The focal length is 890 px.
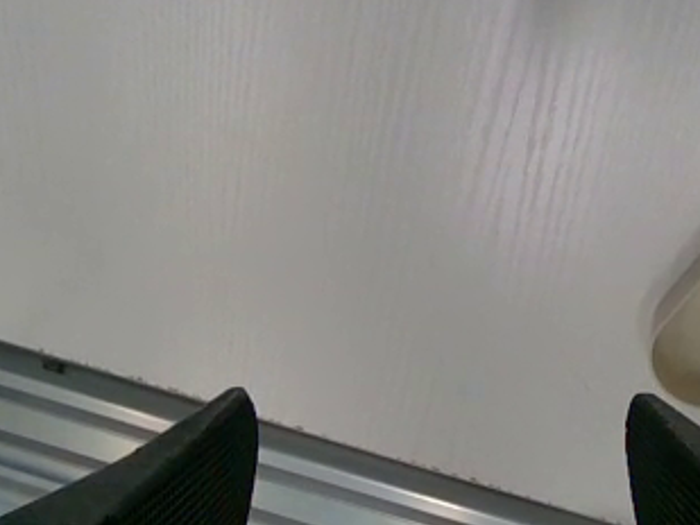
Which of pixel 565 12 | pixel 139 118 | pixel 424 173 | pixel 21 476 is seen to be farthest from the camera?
pixel 21 476

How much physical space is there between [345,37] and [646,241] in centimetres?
13.4

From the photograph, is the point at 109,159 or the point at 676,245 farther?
the point at 109,159

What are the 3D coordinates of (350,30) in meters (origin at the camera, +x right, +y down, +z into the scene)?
(0.001, -0.083, 0.324)

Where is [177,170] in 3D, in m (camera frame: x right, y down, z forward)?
(-0.069, -0.037, 0.374)

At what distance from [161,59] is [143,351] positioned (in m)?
0.141

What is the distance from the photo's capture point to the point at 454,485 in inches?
15.88

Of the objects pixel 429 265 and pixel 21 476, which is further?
pixel 21 476

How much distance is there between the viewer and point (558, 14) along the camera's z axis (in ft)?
0.977

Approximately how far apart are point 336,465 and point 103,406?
4.74 inches

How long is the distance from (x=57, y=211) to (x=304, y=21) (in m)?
0.148

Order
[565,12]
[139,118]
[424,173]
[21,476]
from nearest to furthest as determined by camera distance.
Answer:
[565,12]
[424,173]
[139,118]
[21,476]

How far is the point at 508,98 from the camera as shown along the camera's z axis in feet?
1.037

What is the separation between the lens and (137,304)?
16.26 inches

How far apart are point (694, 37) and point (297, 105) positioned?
0.146 meters

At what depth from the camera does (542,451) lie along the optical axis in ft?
1.244

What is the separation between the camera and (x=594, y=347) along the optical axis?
1.145 feet

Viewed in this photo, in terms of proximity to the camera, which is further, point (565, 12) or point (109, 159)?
point (109, 159)

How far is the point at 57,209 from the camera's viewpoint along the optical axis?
0.402m

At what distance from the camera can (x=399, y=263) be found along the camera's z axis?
36.0cm

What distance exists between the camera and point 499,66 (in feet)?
1.024

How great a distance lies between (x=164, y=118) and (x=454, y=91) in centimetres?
11.9

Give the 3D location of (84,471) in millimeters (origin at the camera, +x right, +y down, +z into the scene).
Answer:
(-136, 109, 474)
